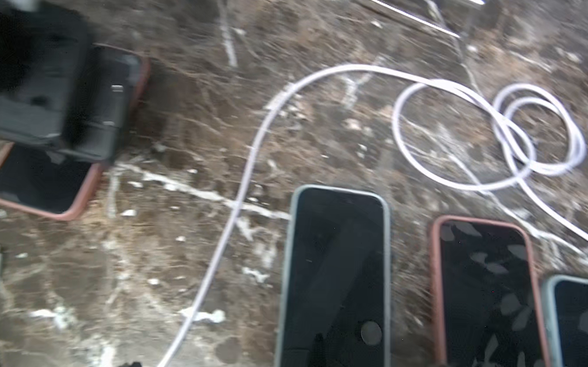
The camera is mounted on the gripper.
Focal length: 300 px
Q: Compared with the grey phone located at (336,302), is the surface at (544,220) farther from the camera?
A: Yes
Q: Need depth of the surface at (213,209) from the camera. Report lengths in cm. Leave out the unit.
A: 22.5
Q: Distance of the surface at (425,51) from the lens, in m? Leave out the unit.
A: 0.309
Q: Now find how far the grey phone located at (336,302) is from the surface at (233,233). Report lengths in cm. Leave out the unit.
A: 8.8
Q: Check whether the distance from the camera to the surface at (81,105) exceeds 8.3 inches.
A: No
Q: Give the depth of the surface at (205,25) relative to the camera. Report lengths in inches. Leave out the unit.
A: 11.6
